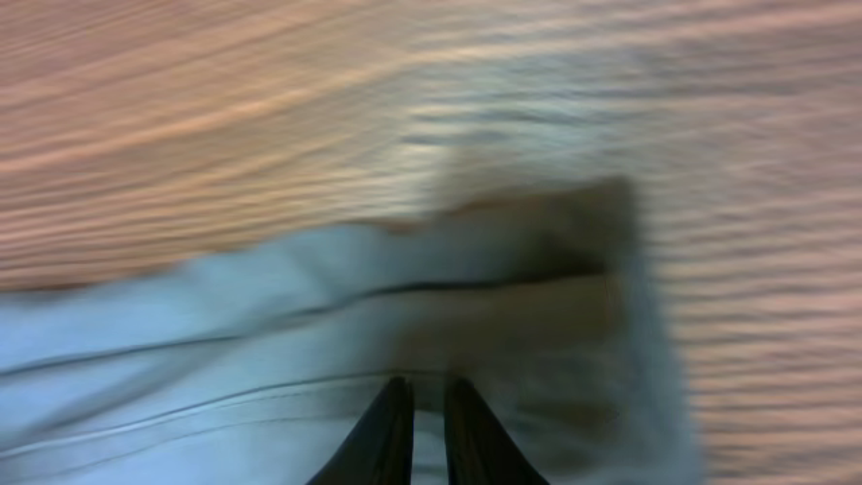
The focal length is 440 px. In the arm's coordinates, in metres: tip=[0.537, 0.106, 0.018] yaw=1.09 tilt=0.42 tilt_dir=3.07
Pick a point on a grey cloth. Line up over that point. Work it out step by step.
Grey cloth: at (195, 375)
Going straight down, the gripper lands at: (439, 372)
Error right in the picture ≈ -0.070 m
Error up in the picture ≈ -0.005 m
Picture right, in the arm's axes = (cos(yaw), sin(yaw)) = (cos(1.09), sin(1.09)) = (0.462, 0.887)
Picture up, in the arm's axes = (-sin(yaw), cos(yaw)) = (-0.887, 0.462)
Move = error right * picture right + error up * picture up = -0.070 * (0.462, 0.887) + (-0.005) * (-0.887, 0.462) = (-0.028, -0.064) m
Goal = tip + move = (0.537, 0.106) + (-0.028, -0.064) = (0.509, 0.042) m
Distance to move = sqrt((-0.028)^2 + (-0.064)^2) = 0.070 m
Lined up before the move (within 0.02 m)? 0.070 >= 0.02, so no
